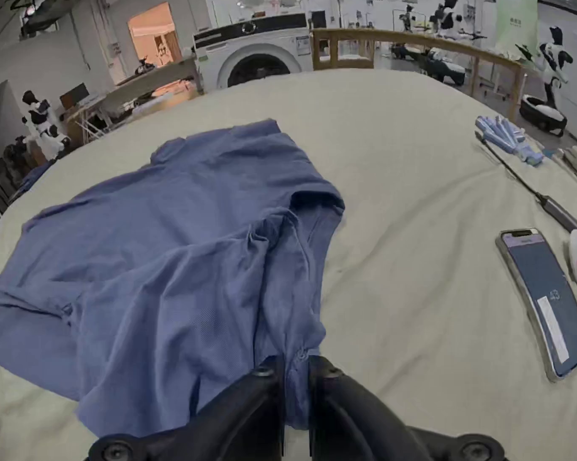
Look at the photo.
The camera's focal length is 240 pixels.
Along the viewing direction, how far away is point 454,302?

14.1 centimetres

What's the camera depth reading for point 154,338?

11.3 centimetres

Please tell me the depth of point 389,104 as seen from the camera.

43.5 centimetres

What distance separates point 167,383 from the camera?

9.9 centimetres

Is it the case that point 431,104 lies farther from the camera than point 273,187?

yes

How far would I have to move to get from point 273,187 to point 154,338 in a straight line?

15.8 centimetres

Taking 27 centimetres as the threshold, is point 238,230 beyond it from the camera?

no

